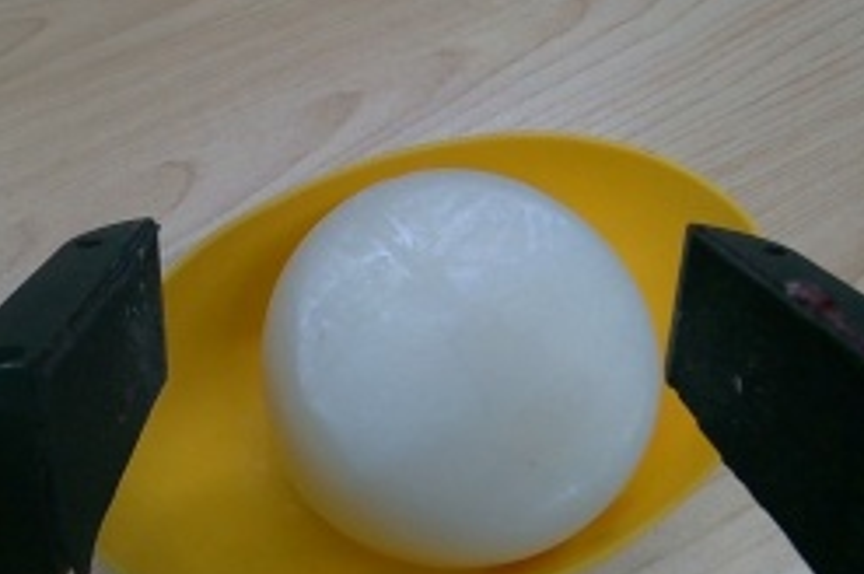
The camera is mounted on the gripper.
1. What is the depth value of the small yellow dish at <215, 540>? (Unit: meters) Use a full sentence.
Looking through the camera, the small yellow dish at <215, 540> is about 0.124 meters away.
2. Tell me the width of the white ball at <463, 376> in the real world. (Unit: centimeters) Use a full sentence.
A gripper closing on the white ball at <463, 376> needs an opening of about 6.2 centimeters.
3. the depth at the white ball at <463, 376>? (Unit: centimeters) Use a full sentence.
In this image, the depth of the white ball at <463, 376> is roughly 11.4 centimeters.
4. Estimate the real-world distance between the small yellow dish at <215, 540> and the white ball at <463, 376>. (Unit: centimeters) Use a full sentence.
The small yellow dish at <215, 540> and the white ball at <463, 376> are 5.0 centimeters apart.
